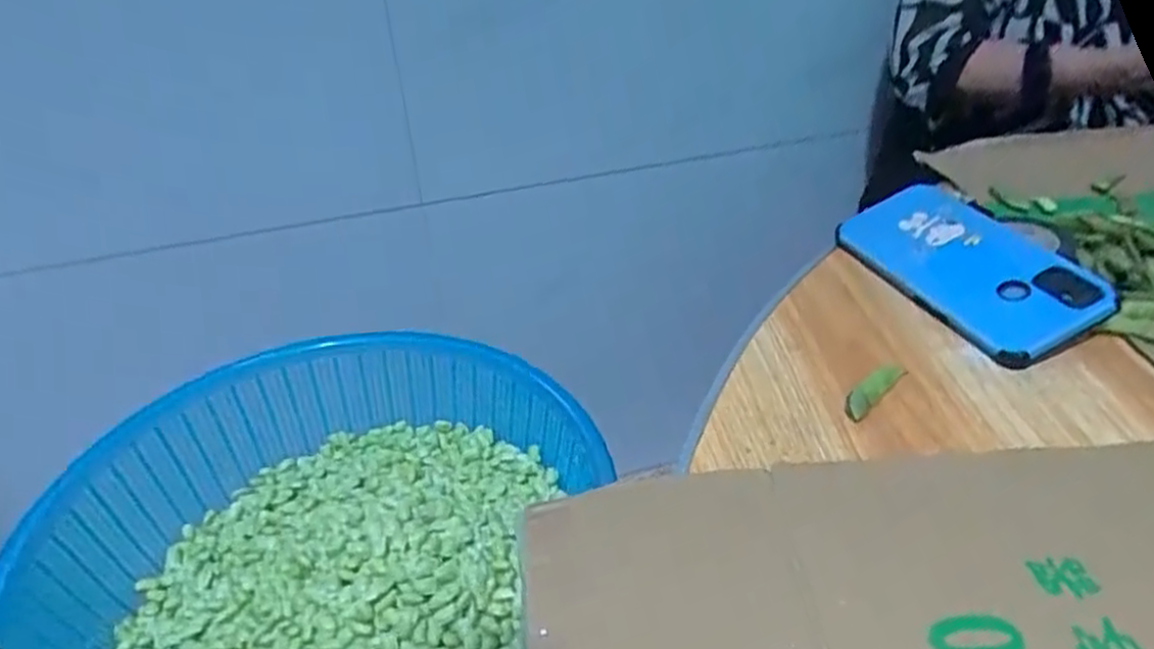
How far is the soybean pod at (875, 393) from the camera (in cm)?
41.8
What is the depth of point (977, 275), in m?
0.474
